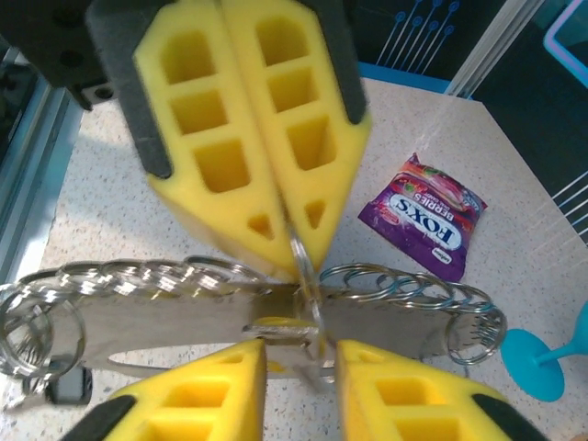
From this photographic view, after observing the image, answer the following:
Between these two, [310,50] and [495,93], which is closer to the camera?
[310,50]

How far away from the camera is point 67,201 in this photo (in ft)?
1.09

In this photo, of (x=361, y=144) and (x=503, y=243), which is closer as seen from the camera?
(x=361, y=144)

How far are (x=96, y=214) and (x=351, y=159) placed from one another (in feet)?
1.05

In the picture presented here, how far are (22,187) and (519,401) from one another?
522mm

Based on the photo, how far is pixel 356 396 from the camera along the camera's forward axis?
2.48 inches

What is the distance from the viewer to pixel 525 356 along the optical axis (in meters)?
0.38

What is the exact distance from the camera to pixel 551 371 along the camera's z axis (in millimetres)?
376

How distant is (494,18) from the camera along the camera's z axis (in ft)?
2.21

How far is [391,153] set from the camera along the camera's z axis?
53.7cm

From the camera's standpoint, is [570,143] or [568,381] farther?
[570,143]

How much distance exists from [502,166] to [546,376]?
0.36 metres

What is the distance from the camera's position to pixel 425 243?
0.42 meters

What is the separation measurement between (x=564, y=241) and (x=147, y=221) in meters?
0.58

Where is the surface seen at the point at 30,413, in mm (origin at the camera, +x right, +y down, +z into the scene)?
(-173, 124, 234)

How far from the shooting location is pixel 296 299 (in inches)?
3.89

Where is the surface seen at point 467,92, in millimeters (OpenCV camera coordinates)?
(373, -286, 775)
